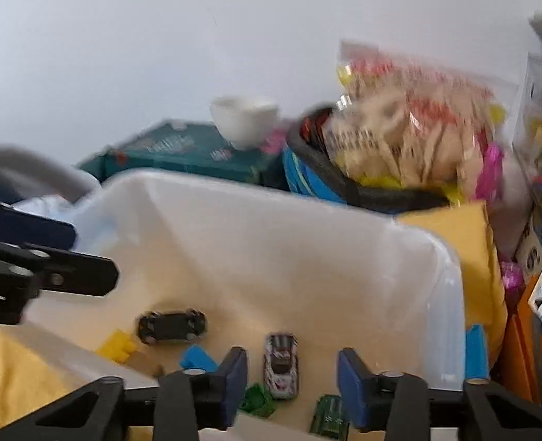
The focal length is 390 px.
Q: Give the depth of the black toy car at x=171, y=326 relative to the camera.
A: Roughly 0.332 metres
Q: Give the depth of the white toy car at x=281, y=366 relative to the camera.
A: Roughly 0.301 metres
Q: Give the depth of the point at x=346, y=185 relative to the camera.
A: Roughly 0.452 metres
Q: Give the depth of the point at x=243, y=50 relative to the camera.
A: Roughly 0.614 metres
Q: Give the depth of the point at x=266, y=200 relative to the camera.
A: Roughly 0.289 metres
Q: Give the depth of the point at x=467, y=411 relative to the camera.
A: Roughly 0.072 metres
